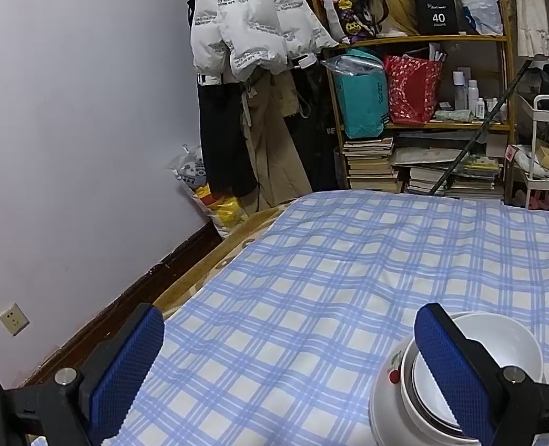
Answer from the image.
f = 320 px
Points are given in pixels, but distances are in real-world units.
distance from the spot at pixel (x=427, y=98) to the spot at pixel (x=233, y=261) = 900 millimeters
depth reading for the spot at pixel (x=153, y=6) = 1074 millimeters
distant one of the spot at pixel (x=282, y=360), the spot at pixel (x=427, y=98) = the spot at pixel (x=427, y=98)
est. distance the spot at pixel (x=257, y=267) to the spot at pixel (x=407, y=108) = 858 millimeters
